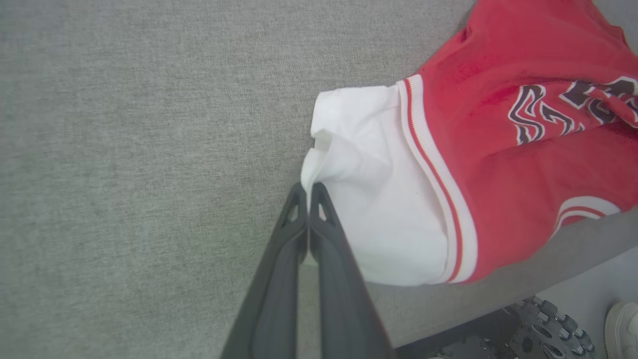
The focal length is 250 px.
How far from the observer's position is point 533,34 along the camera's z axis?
183 mm

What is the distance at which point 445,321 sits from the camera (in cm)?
17.6

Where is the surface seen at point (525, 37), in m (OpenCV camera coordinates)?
(0.161, -0.105, 0.182)

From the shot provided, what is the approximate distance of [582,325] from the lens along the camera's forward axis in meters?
0.355

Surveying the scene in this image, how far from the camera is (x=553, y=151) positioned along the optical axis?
0.181 m

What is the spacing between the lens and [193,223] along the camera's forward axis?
0.133 m

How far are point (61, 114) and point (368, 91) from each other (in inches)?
6.82

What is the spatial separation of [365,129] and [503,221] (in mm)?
106

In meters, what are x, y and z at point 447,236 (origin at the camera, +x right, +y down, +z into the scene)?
(0.069, 0.035, 0.131)

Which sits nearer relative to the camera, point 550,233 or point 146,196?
point 146,196

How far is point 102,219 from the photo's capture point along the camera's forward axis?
123 mm

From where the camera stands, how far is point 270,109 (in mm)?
148

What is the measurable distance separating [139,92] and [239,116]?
0.184 ft

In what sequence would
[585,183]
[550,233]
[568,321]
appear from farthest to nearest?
[568,321] > [585,183] > [550,233]

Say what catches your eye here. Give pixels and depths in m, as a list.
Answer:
- white sleeve (369, 200): 0.136 m

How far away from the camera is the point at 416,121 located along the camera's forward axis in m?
0.149

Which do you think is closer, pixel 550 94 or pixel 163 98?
pixel 163 98

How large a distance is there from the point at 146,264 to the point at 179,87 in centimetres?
9.9
